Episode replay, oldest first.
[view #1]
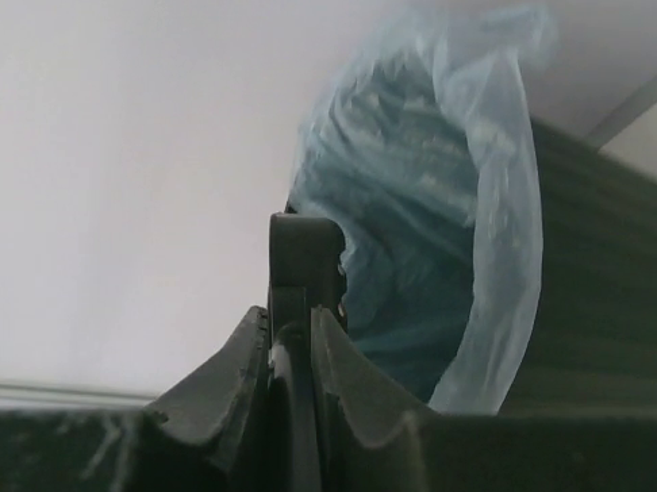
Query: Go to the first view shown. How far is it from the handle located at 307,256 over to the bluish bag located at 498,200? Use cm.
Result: 7.1 cm
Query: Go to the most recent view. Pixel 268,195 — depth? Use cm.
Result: 52.5 cm
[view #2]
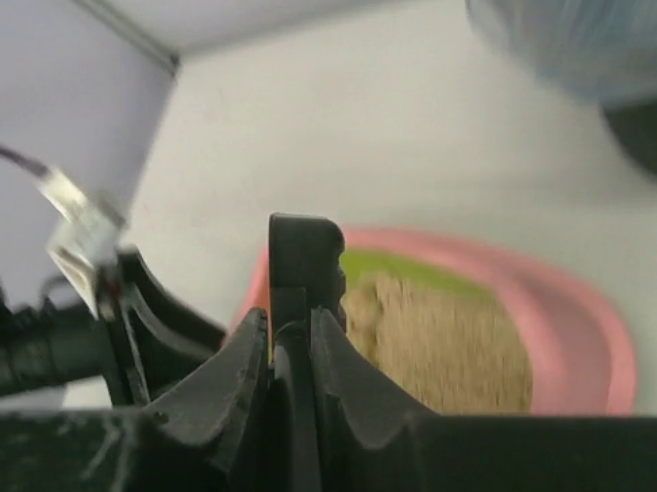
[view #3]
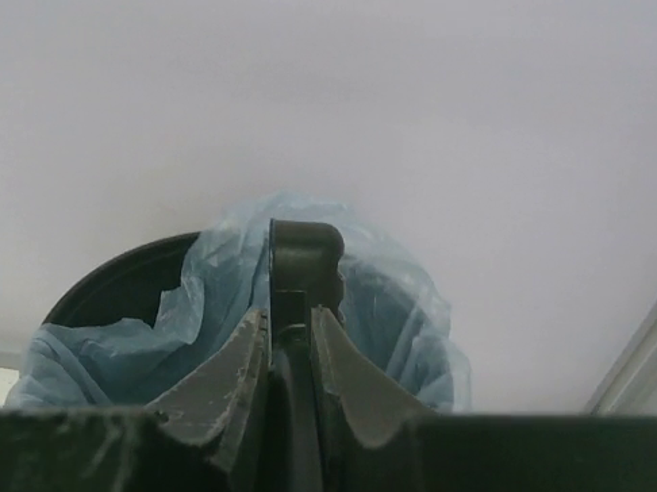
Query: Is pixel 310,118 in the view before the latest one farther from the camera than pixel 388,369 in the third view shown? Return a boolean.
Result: true
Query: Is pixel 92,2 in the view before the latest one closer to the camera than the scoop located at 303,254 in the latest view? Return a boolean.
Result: false
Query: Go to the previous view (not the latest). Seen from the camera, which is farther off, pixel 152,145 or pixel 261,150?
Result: pixel 152,145
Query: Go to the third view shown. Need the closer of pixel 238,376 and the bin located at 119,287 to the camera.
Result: pixel 238,376
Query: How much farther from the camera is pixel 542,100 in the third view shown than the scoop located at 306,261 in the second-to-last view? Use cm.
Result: 23.5 cm
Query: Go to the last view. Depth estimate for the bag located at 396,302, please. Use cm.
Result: 34.7 cm
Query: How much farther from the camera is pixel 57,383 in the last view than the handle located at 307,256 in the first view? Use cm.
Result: 8.7 cm
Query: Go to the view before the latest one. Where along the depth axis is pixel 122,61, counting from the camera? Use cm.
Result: 86.3 cm
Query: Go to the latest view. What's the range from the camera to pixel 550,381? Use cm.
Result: 59.9 cm
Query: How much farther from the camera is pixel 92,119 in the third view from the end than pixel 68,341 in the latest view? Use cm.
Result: 13.9 cm
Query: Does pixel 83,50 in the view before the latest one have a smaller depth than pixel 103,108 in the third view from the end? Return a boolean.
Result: false
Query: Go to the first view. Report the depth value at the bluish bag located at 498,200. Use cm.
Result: 19.0 cm
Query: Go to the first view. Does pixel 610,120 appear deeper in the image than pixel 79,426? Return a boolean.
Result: true
